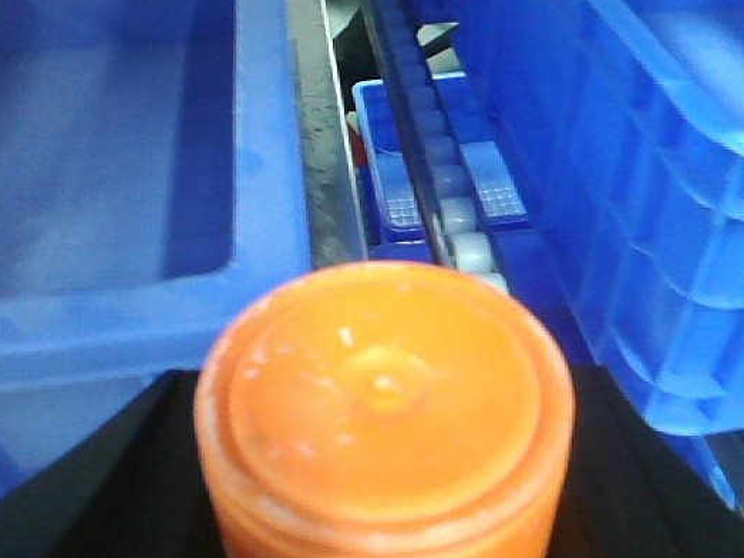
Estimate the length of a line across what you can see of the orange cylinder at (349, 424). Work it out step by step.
True size ≈ 4.5 cm
Opposite edges: (195, 424), (574, 424)
Size in pixels = 574 - 195 = 379 px
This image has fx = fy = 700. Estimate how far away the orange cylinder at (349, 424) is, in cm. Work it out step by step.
Depth = focal length * true size / size in pixels = 700 * 4.5 / 379 = 8.3 cm
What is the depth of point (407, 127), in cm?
53.9
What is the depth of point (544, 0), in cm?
38.9
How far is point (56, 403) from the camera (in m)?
0.202
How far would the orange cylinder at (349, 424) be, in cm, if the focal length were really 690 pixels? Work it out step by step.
Depth = focal length * true size / size in pixels = 690 * 4.5 / 379 = 8.2 cm
